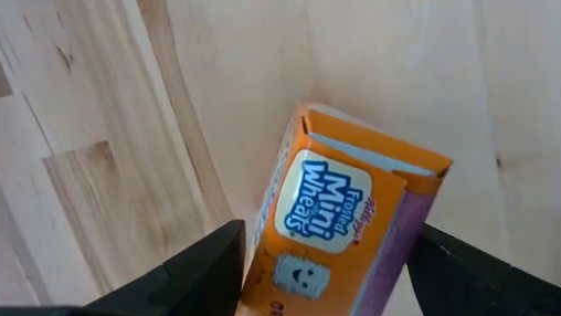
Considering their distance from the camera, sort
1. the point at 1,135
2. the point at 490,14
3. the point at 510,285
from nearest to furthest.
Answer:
the point at 510,285
the point at 490,14
the point at 1,135

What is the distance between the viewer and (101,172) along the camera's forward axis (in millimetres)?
222

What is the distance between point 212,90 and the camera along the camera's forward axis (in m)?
0.210

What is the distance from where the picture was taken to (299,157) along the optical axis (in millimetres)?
87

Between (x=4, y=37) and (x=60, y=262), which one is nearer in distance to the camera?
(x=4, y=37)

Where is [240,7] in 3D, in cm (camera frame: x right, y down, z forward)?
(-2.2, -8.3, 20.1)

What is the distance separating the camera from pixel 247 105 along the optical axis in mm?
210

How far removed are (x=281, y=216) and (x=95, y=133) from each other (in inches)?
6.75

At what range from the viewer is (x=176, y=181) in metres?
0.221

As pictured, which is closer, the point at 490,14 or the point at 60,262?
the point at 490,14

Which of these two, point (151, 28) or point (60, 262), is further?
point (60, 262)

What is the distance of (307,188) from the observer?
0.087 meters

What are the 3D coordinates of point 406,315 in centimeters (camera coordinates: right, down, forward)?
(8.5, 10.5, 22.9)

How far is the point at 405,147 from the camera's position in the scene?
0.291ft

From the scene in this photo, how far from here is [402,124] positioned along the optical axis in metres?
0.208

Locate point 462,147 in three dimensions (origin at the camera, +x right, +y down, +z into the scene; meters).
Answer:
(0.109, -0.006, 0.208)

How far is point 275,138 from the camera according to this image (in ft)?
0.700

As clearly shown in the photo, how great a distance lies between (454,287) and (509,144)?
168 millimetres

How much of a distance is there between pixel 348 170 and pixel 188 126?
149 millimetres

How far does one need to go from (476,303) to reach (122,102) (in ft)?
0.674

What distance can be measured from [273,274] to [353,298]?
22 millimetres

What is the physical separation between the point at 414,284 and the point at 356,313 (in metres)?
0.019

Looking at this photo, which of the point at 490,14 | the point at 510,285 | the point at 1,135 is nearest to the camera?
the point at 510,285
